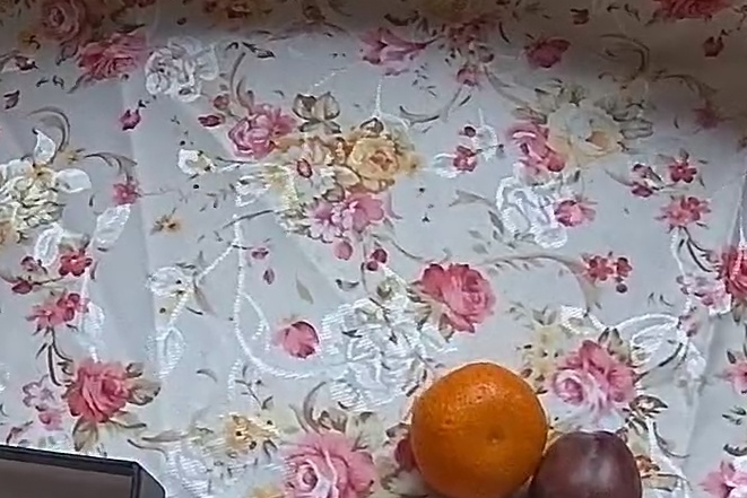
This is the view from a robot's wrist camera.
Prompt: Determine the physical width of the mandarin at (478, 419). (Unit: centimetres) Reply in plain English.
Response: The mandarin at (478, 419) has a width of 3.9 centimeters.

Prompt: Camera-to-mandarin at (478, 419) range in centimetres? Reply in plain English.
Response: The distance from the camera to the mandarin at (478, 419) is 23.2 centimeters.

